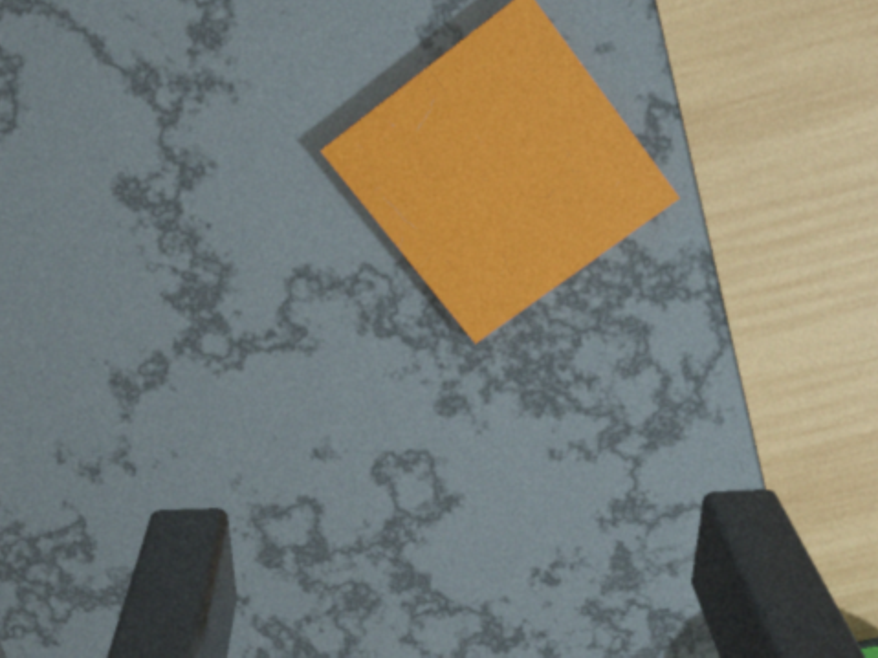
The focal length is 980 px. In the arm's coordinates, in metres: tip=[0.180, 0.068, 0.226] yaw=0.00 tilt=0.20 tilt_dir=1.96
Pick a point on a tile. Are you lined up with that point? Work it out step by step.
Tile: at (501, 169)
Going straight down, the gripper lands at: (465, 187)
Gap right in the picture ≈ 0.014 m
Gap up in the picture ≈ 0.007 m
Picture right, in the arm's axes = (cos(yaw), sin(yaw)) = (cos(0.00), sin(0.00)) = (1.000, 0.000)
Picture up, in the arm's axes = (-sin(yaw), cos(yaw)) = (0.000, 1.000)
Move = gap right * picture right + gap up * picture up = 0.014 * (1.000, 0.000) + 0.007 * (0.000, 1.000) = (0.014, 0.007) m
Target = tip + move = (0.180, 0.068) + (0.014, 0.007) = (0.194, 0.075) m
Distance to move = sqrt(0.014^2 + 0.007^2) = 0.016 m
Lined up (within 0.02 m)? 0.016 < 0.02, so yes
